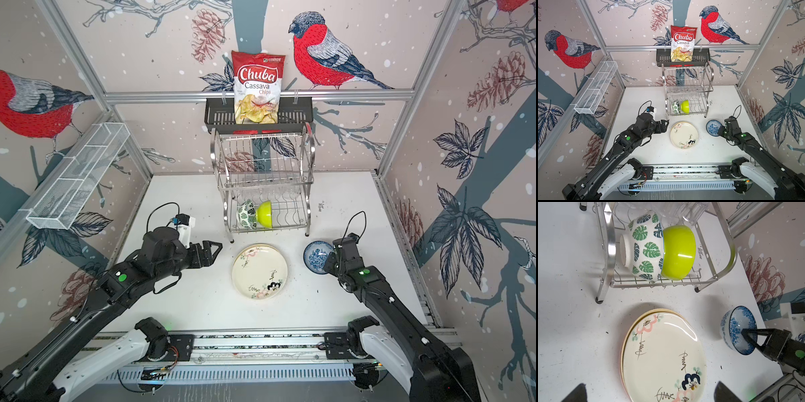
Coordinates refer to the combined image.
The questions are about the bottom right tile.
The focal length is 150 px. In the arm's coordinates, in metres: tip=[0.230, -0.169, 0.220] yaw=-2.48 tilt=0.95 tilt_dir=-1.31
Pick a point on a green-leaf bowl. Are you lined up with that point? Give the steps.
Green-leaf bowl: at (643, 249)
Spot straight below the gripper: (593, 376)
Gap right in the picture ~ 0.033 m
Gap up in the picture ~ 0.181 m
Picture right, in the arm's axes = (cos(yaw), sin(yaw)) = (cos(-2.48), sin(-2.48)) = (-0.789, -0.614)
Picture up, in the arm's axes = (-sin(yaw), cos(yaw)) = (0.614, -0.789)
Move = gap right * picture right + gap up * picture up = 0.033 * (-0.789, -0.614) + 0.181 * (0.614, -0.789) = (0.085, -0.163) m
New position = tip + move = (0.230, -0.169) + (0.085, -0.163) = (0.315, -0.332) m
Distance to move = sqrt(0.085**2 + (-0.163)**2) = 0.184 m
Lined up (within 0.02 m)? 0.184 >= 0.02, so no
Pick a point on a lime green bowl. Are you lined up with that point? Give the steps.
Lime green bowl: at (679, 251)
Spot straight below the gripper: (593, 376)
Gap right in the picture ~ 0.106 m
Gap up in the picture ~ 0.203 m
Picture right, in the arm's axes = (cos(yaw), sin(yaw)) = (cos(-2.48), sin(-2.48)) = (-0.789, -0.614)
Picture up, in the arm's axes = (-sin(yaw), cos(yaw)) = (0.614, -0.789)
Move = gap right * picture right + gap up * picture up = 0.106 * (-0.789, -0.614) + 0.203 * (0.614, -0.789) = (0.041, -0.225) m
New position = tip + move = (0.230, -0.169) + (0.041, -0.225) = (0.271, -0.394) m
Distance to move = sqrt(0.041**2 + (-0.225)**2) = 0.229 m
Lined up (within 0.02 m)? 0.229 >= 0.02, so no
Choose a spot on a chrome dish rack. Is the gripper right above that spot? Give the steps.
Chrome dish rack: at (610, 246)
Spot straight below the gripper: (593, 376)
Gap right in the picture ~ -0.022 m (as if seen from straight overhead; perspective puts the point's pixel right of the landing spot)
Gap up in the picture ~ 0.154 m
Picture right, in the arm's axes = (cos(yaw), sin(yaw)) = (cos(-2.48), sin(-2.48)) = (-0.789, -0.614)
Picture up, in the arm's axes = (-sin(yaw), cos(yaw)) = (0.614, -0.789)
Move = gap right * picture right + gap up * picture up = -0.022 * (-0.789, -0.614) + 0.154 * (0.614, -0.789) = (0.112, -0.108) m
New position = tip + move = (0.230, -0.169) + (0.112, -0.108) = (0.342, -0.277) m
Distance to move = sqrt(0.112**2 + (-0.108)**2) = 0.156 m
Lined up (within 0.02 m)? 0.156 >= 0.02, so no
